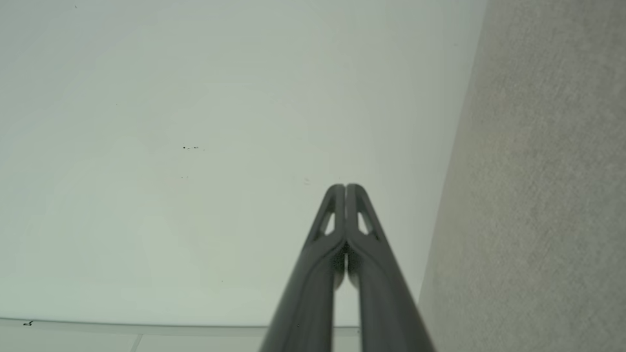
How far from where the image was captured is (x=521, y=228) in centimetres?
21.5

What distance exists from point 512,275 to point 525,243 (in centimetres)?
3.2

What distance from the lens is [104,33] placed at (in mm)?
525

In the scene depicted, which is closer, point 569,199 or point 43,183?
point 569,199

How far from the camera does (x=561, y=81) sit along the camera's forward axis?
0.17m

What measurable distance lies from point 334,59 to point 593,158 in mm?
416

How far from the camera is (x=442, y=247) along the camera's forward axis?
16.20 inches

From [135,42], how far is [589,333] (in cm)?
64.8

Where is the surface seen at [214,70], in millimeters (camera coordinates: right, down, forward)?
(-162, -176, 538)

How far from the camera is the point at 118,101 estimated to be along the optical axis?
57.6 centimetres

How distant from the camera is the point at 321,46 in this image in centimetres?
50.2

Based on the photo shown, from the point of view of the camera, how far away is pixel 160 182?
653 mm

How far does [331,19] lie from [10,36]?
1.760ft

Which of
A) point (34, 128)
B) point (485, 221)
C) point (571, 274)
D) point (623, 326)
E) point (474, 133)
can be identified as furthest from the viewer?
point (34, 128)

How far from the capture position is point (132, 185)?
0.66 metres

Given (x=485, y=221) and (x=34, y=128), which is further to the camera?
(x=34, y=128)

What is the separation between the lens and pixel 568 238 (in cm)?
16.9

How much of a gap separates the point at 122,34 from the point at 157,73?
75mm

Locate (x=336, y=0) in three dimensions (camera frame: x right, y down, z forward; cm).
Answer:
(3.6, -26.7, 47.1)

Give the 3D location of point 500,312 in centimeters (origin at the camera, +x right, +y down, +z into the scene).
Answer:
(15.4, 11.2, 24.3)

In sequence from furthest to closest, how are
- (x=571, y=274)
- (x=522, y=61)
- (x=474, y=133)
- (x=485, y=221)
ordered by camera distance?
(x=474, y=133)
(x=485, y=221)
(x=522, y=61)
(x=571, y=274)

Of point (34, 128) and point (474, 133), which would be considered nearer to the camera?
point (474, 133)
